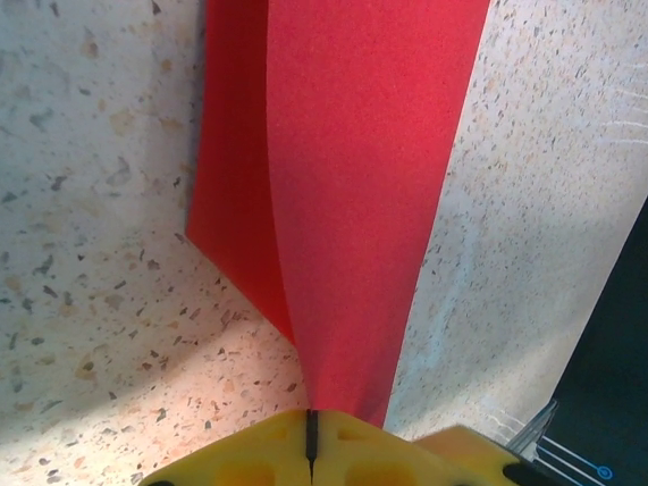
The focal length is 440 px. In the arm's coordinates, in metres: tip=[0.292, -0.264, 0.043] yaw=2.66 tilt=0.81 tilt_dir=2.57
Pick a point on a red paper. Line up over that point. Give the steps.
Red paper: pixel (368, 78)
Going straight down, the gripper lands at: (222, 361)
Gap right in the image ≈ 0.046 m
Gap up in the image ≈ 0.063 m
Image right, in the arm's axes = (cos(yaw), sin(yaw)) = (cos(2.66), sin(2.66)) = (-0.886, 0.463)
Image up, in the arm's axes = (-sin(yaw), cos(yaw)) = (-0.463, -0.886)
Move = gap right * image right + gap up * image up = 0.046 * (-0.886, 0.463) + 0.063 * (-0.463, -0.886) = (-0.070, -0.035) m
New position = tip + move = (0.292, -0.264) + (-0.070, -0.035) = (0.222, -0.299) m
Length of the move = sqrt((-0.070)^2 + (-0.035)^2) = 0.078 m
Lined up before the move (within 0.02 m)? 0.078 >= 0.02, so no
